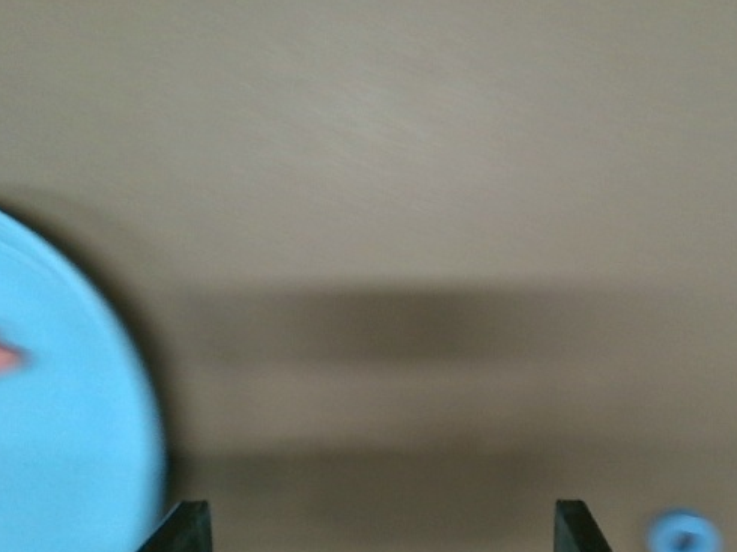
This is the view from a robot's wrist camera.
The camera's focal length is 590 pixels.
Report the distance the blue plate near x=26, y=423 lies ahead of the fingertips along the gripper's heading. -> 57 millimeters
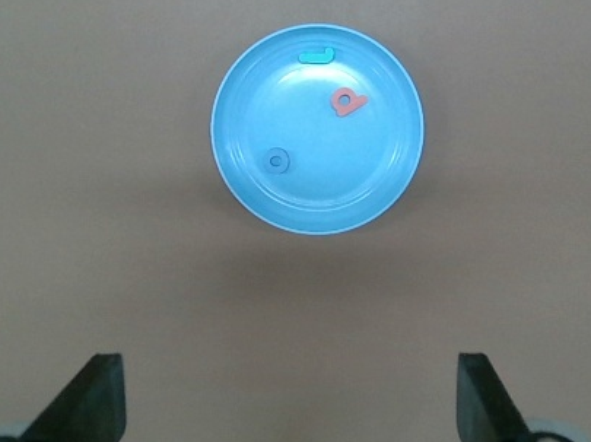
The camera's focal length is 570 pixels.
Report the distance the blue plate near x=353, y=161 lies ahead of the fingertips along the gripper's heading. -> 386 millimeters
